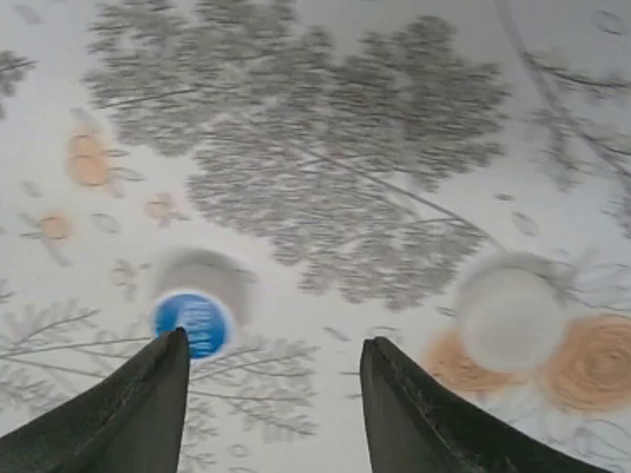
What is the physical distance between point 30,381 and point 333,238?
12.7cm

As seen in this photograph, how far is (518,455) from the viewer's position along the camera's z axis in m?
0.08

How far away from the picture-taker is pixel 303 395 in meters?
0.23

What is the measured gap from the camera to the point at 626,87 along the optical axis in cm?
18.6

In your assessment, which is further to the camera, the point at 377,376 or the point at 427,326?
the point at 427,326

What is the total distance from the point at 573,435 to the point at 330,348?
0.09 meters

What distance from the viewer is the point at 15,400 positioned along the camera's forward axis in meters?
0.24

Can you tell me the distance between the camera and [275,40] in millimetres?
184

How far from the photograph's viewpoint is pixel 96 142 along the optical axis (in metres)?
0.20

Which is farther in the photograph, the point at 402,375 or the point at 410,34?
the point at 410,34

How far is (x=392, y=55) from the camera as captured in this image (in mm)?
185

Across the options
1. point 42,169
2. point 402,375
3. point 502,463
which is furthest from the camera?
point 42,169

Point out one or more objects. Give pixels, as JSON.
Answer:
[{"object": "blue cap", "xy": [189, 320]}]

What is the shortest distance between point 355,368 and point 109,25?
13.4 centimetres

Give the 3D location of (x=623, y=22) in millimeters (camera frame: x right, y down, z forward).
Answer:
(81, -56, 179)

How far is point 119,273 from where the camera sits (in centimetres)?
21.6

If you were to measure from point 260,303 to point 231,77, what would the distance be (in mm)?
74

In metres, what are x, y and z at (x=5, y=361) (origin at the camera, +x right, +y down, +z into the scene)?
(-0.114, 0.046, 0.233)
